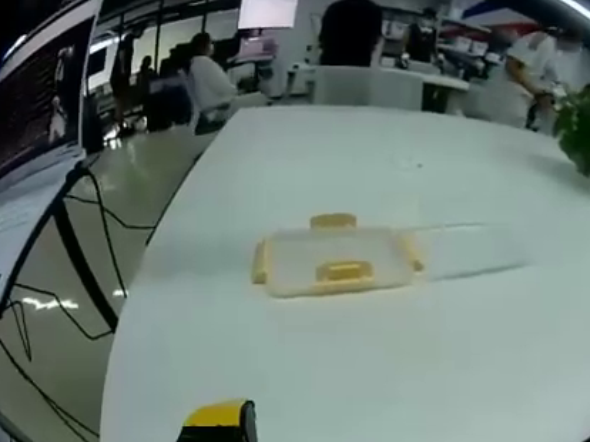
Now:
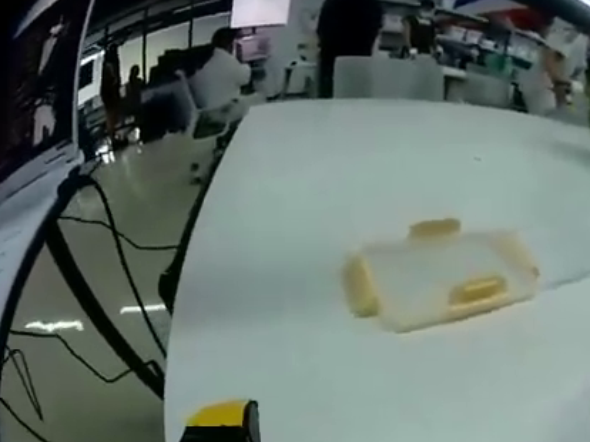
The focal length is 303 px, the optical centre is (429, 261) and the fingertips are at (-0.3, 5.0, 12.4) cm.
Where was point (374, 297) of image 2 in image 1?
[263, 270]
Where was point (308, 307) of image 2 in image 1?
[221, 273]
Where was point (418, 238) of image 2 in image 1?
[318, 228]
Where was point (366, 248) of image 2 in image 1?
[277, 233]
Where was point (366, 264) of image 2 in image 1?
[267, 245]
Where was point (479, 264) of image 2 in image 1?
[358, 252]
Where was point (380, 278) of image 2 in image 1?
[274, 256]
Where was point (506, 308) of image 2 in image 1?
[378, 291]
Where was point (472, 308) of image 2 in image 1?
[338, 286]
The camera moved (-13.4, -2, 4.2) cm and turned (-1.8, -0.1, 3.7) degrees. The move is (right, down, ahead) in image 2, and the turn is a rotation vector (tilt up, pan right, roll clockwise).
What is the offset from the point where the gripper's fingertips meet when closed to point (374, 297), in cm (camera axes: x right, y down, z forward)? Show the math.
Same point in image 1: (263, 270)
Lens distortion: too large to triangulate
Estimated depth: about 26.7 cm
Right of the camera: about -5.0 cm
Down from the camera: about 3.2 cm
Offset = (right, down, depth) - fingertips = (-5.0, 3.2, 26.7) - (-0.3, 5.0, 12.4) = (-4.7, -1.8, 14.3) cm
Would closing now pinch that exact spot? no
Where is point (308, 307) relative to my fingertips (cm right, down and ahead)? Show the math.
Same point in image 1: (221, 273)
Lens distortion: too large to triangulate
Estimated depth: about 25.5 cm
Right of the camera: about -10.9 cm
Down from the camera: about 4.1 cm
Offset = (right, down, depth) - fingertips = (-10.9, 4.1, 25.5) - (-0.3, 5.0, 12.4) = (-10.6, -0.9, 13.1) cm
Would closing now pinch that exact spot? no
